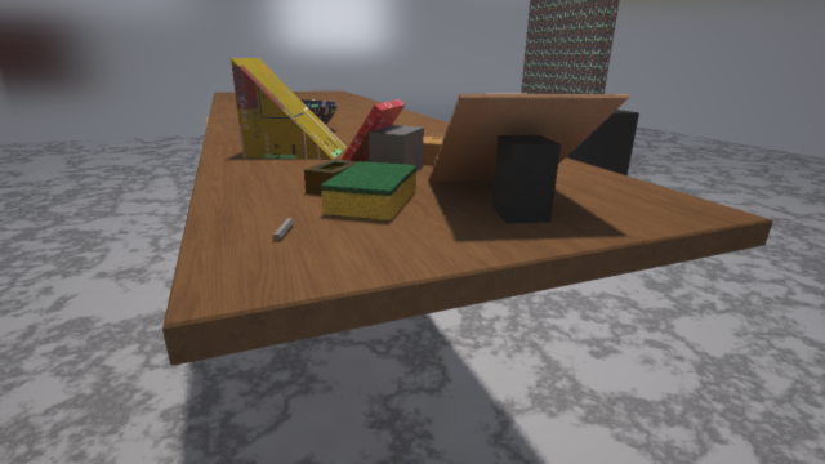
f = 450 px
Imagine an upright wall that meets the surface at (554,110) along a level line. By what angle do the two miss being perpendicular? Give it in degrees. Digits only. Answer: 35
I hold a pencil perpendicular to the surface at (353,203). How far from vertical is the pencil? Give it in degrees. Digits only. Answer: 90
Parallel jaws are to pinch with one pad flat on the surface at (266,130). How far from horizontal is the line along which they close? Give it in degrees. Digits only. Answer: 0
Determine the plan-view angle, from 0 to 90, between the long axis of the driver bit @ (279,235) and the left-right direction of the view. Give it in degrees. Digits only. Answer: 88
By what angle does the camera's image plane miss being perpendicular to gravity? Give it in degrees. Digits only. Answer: 69
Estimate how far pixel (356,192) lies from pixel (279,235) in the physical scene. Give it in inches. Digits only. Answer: 3
